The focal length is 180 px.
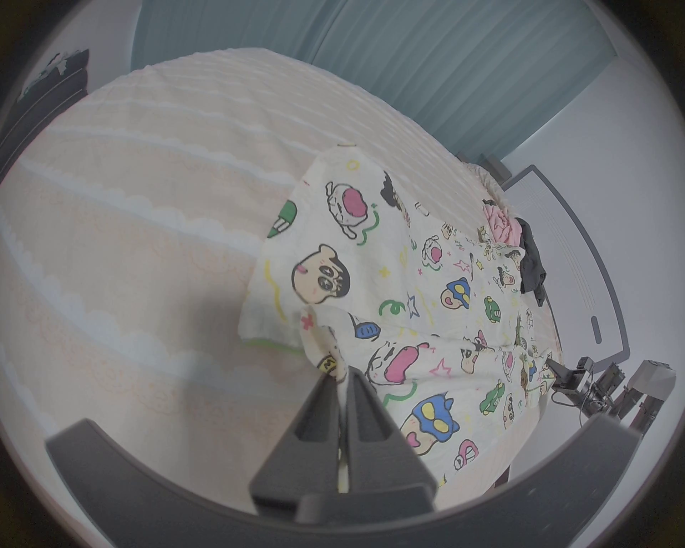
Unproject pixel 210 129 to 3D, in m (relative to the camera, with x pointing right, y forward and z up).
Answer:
(-0.138, 0.138, 0.153)

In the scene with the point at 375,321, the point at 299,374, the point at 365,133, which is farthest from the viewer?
the point at 365,133

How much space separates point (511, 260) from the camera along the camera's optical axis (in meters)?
0.335

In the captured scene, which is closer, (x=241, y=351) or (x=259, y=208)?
(x=241, y=351)

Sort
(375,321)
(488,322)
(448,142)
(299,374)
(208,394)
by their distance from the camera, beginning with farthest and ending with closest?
(448,142)
(488,322)
(375,321)
(299,374)
(208,394)

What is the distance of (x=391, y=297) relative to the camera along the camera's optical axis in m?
0.129

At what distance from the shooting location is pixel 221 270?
9.6 cm

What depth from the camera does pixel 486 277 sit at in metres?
0.283

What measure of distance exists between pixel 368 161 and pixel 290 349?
17.2cm

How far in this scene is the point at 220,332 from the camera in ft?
0.272

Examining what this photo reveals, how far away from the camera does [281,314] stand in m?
0.100

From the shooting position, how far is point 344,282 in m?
0.131

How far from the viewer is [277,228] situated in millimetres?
121

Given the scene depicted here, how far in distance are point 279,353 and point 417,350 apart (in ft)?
0.295

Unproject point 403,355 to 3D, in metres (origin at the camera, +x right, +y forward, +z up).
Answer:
(0.040, 0.110, -0.052)

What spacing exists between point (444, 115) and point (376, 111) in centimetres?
99.8

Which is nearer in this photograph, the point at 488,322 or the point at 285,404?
the point at 285,404

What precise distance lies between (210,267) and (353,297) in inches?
3.69

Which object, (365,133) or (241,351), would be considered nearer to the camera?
(241,351)

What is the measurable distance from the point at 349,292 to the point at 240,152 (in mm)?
165

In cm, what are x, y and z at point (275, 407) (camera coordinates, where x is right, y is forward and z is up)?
(-3.4, 7.9, -6.8)

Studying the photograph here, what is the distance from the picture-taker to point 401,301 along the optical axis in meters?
0.130

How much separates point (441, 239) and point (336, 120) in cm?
28.4
